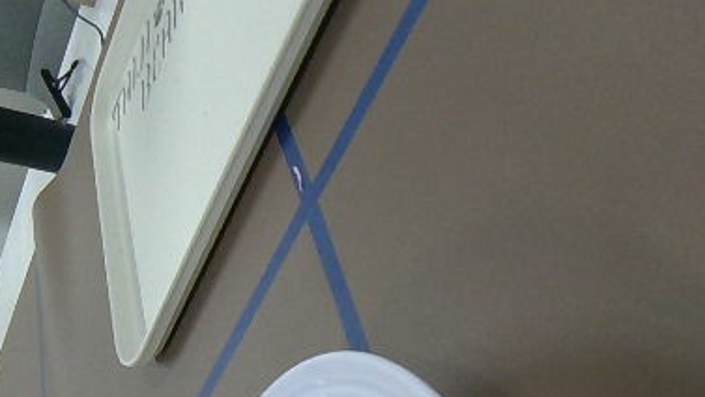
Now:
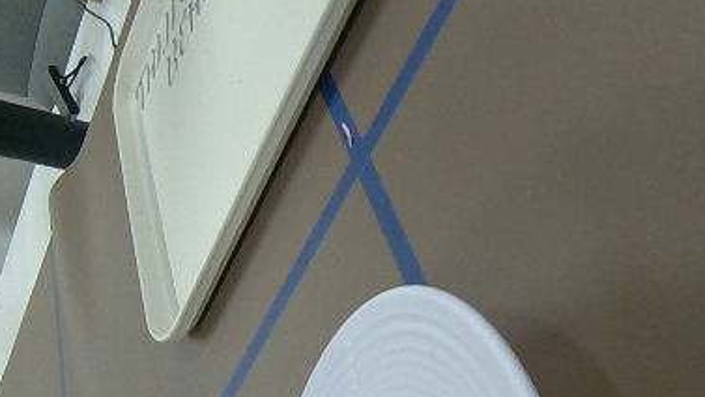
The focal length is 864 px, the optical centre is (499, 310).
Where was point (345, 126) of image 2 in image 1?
[296, 169]
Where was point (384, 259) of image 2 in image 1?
[327, 305]
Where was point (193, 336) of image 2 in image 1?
[160, 360]
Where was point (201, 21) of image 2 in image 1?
[171, 49]
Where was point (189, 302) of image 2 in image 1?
[154, 329]
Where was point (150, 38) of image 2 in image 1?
[126, 60]
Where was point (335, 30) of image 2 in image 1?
[288, 75]
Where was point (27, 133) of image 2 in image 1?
[18, 137]
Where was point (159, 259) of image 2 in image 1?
[130, 282]
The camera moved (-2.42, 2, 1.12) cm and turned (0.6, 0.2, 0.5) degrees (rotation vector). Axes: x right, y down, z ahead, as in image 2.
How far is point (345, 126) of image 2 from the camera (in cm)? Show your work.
Match in image 1: (296, 169)
Lens distortion: small
With the camera's turn undone = (296, 169) rotated by (-0.6, -0.2, -0.5) degrees = (292, 180)
Shift in y = 180 - 126 = 54 px
Pixels from centre = 180 - 310 = -130 px
Depth = (focal length · move down - pixels from centre · move ahead) / shift = (864 · 2 - (-130) · 1.12) / 54 = (1728 - (-145.6)) / 54 = 1873.6 / 54 = 34.7 cm
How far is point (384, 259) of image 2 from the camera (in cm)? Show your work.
Match in image 1: (327, 305)
Lens distortion: small
With the camera's turn undone = (327, 305) rotated by (-0.6, -0.2, -0.5) degrees = (324, 316)
Shift in x = 324 - 384 = -60 px
Pixels from centre = 324 - 499 = -175 px
Depth = (focal length · move right - pixels from centre · move ahead) / shift = (864 · (-2.42) - (-175) · 1.12) / (-60) = (-2090.88 - (-196)) / (-60) = -1894.88 / (-60) = 31.6 cm
